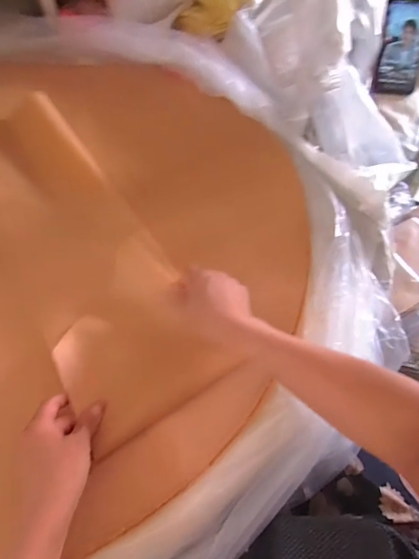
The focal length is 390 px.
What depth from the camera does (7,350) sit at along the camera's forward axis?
494 millimetres

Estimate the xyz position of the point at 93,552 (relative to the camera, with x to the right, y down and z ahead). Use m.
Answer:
(-0.108, 0.257, 0.369)

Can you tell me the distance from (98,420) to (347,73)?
0.49 meters

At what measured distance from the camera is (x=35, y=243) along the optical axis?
0.59m

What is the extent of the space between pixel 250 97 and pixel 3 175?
1.346ft

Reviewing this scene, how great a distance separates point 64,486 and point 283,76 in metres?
0.49

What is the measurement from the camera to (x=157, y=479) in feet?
1.34

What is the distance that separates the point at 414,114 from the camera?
0.70 metres

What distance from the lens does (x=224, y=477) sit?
414 mm

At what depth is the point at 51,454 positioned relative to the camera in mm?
359

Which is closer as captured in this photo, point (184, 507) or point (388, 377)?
point (388, 377)

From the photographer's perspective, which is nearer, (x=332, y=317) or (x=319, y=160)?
(x=332, y=317)

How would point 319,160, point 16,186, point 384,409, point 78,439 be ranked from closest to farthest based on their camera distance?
1. point 384,409
2. point 78,439
3. point 319,160
4. point 16,186

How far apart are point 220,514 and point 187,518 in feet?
0.11

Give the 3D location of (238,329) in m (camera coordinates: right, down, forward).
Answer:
(0.030, 0.051, 0.385)

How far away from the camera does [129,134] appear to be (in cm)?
68.5

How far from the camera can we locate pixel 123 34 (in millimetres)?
777

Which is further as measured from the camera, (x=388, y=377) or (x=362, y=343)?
(x=362, y=343)

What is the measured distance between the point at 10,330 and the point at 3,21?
62.3 centimetres

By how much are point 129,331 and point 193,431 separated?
0.463 ft

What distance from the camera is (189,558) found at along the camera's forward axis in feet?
1.26

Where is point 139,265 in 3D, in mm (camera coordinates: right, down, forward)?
(-91, -18, 527)

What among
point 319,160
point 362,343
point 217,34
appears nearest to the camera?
point 362,343
